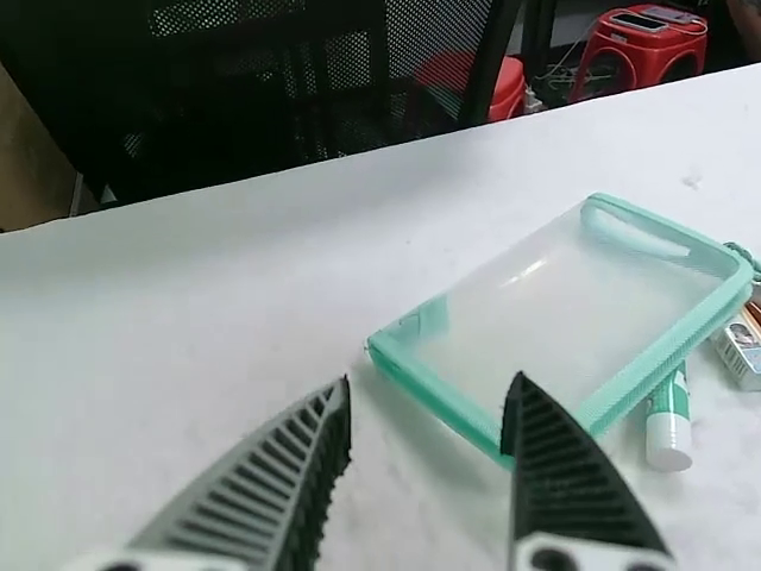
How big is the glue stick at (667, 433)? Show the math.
Real span ≈ 4.7 cm
Edges: (666, 379), (669, 470)
Span in the image = √((669 − 666)² + (470 − 379)²) = 91 px
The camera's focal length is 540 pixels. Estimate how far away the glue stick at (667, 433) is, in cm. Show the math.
Distance = focal length × real span / span in the image = 540 × 4.7 / 91 = 27.9 cm
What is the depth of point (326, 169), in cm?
49.7
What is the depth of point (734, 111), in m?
0.528
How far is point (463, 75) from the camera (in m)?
0.590
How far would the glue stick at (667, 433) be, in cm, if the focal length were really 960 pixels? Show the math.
Distance = focal length × real span / span in the image = 960 × 4.7 / 91 = 49.6 cm
